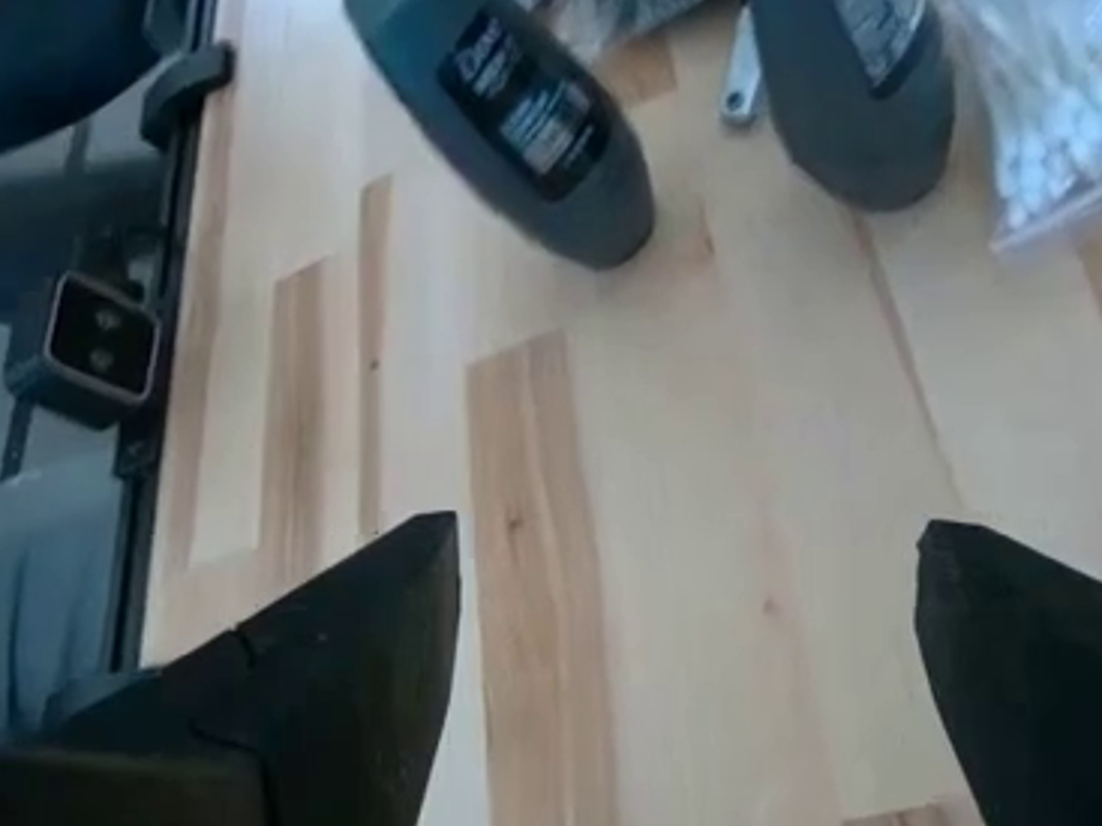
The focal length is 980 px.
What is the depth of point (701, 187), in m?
0.301
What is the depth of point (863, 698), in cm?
21.8
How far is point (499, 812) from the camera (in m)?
0.248
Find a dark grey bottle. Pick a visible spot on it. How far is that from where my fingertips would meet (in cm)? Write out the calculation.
Where the fingertips would meet: pixel (692, 549), depth ~ 10.9 cm
Dark grey bottle: pixel (511, 106), depth ~ 24.8 cm
Ahead = object depth - fingertip depth = 24.8 - 10.9 = 13.9 cm
Right of the fingertips ~ -3.3 cm
Down from the fingertips ~ -8.9 cm
Total distance = sqrt(ahead**2 + right**2 + down**2) = sqrt(13.9**2 + (-3.3)**2 + (-8.9)**2) = 16.8 cm
